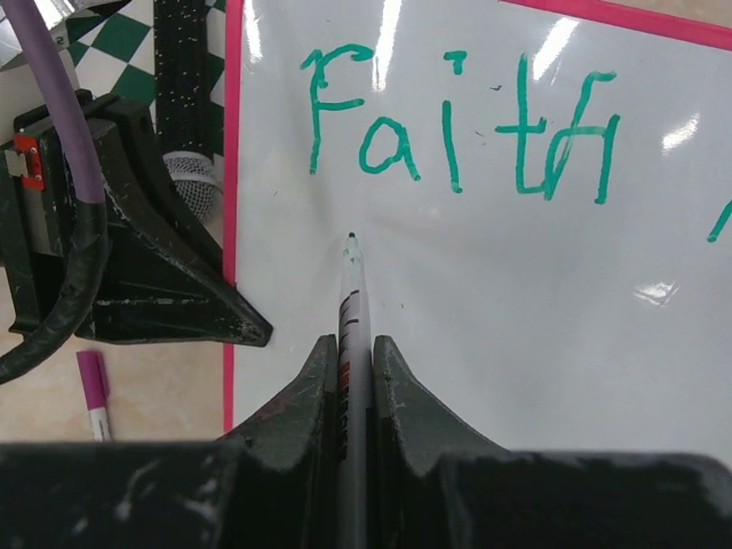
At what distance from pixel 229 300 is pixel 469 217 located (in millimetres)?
114

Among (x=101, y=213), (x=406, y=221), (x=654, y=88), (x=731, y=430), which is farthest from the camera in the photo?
(x=731, y=430)

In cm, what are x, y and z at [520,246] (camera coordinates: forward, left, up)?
(19.5, -6.1, 1.1)

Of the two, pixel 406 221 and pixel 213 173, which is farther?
pixel 213 173

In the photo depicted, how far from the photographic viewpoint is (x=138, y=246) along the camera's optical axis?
21.0 centimetres

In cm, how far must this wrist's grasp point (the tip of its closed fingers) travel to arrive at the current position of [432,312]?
7.9

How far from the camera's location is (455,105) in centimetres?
17.0

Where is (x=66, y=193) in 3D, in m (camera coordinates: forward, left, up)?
(0.182, 0.109, 0.029)

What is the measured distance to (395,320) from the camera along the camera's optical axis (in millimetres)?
228

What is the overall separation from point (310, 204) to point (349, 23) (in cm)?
6.9

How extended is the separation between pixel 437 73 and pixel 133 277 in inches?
6.06

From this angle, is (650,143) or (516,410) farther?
(516,410)

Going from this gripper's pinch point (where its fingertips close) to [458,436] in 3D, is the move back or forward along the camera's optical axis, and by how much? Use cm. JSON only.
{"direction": "back", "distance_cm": 7.5}

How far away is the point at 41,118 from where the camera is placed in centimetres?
17.7

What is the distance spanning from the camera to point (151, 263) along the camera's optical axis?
21.5 centimetres

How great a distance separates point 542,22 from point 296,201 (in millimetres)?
109

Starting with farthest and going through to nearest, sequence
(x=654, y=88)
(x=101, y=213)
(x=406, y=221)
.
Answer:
(x=406, y=221) > (x=654, y=88) > (x=101, y=213)

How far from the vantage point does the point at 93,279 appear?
0.459 feet

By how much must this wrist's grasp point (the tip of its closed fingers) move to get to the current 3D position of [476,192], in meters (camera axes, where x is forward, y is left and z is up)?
(0.037, -0.043, 0.052)

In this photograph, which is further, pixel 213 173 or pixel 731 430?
pixel 213 173

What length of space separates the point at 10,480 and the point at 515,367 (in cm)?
22.1

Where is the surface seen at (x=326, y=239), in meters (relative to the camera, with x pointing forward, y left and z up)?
(0.211, 0.017, 0.015)

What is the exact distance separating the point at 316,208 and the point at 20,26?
11.1cm

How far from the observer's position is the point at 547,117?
0.547 feet

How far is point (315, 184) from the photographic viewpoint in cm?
19.7

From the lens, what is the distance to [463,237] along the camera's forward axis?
0.648 feet

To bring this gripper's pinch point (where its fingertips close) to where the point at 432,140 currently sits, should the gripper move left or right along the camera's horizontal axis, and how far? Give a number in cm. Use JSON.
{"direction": "right", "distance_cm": 2.6}
